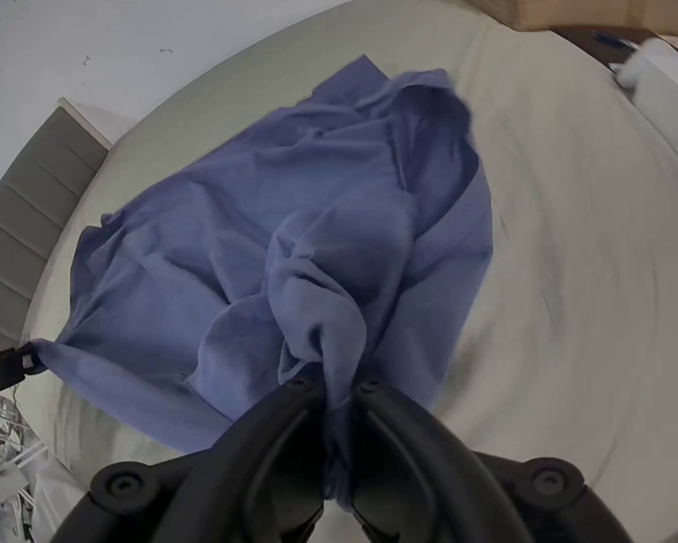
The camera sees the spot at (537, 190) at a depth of 18.1 centimeters.
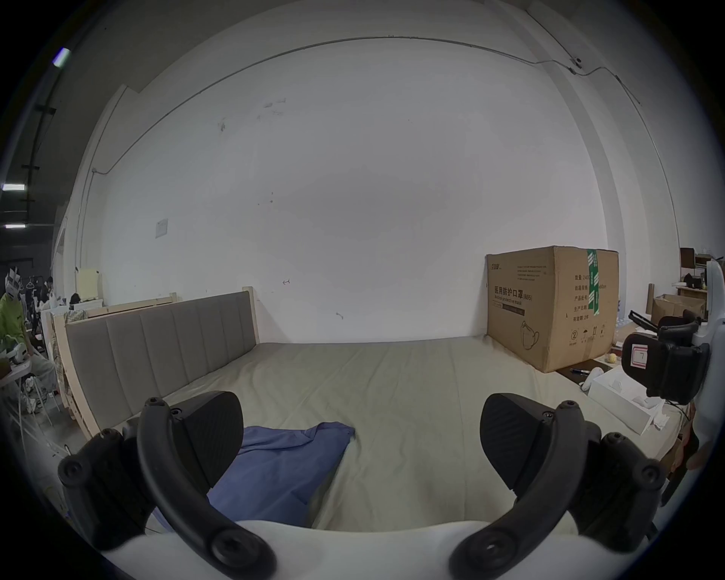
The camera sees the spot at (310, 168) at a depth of 124.1 centimeters.
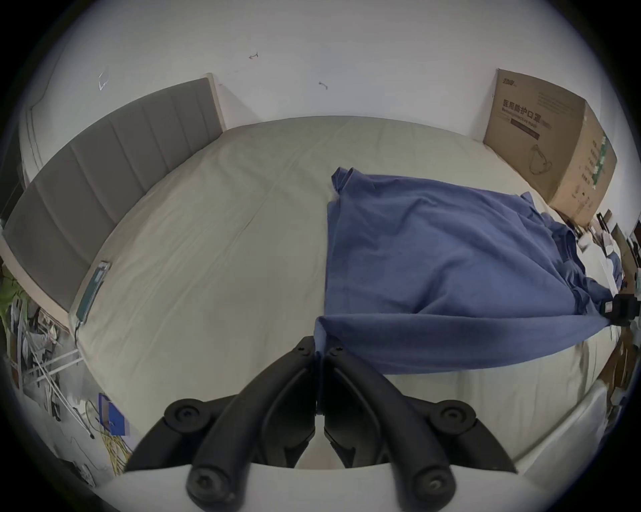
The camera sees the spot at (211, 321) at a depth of 18.5 centimeters.
